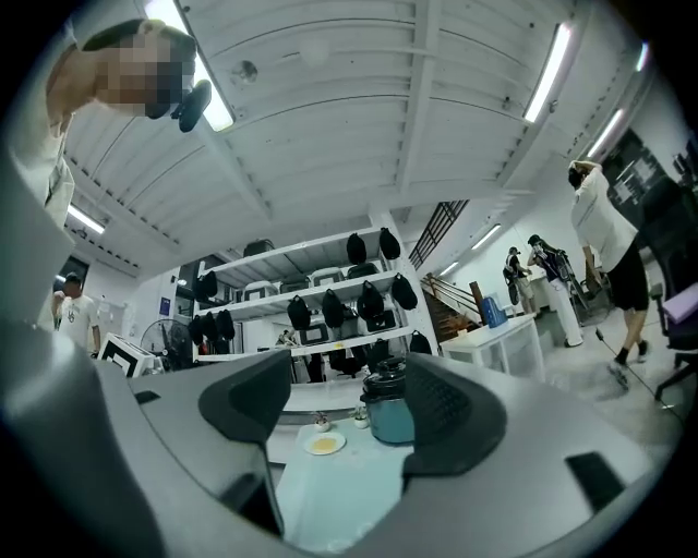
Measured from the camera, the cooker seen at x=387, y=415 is 41 cm away.
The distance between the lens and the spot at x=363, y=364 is 197 cm.
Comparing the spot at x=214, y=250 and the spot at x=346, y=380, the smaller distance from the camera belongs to the spot at x=346, y=380.
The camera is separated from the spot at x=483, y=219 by 343 cm.
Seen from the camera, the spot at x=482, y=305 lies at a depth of 139 cm.
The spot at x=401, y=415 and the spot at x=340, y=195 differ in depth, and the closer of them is the spot at x=401, y=415.
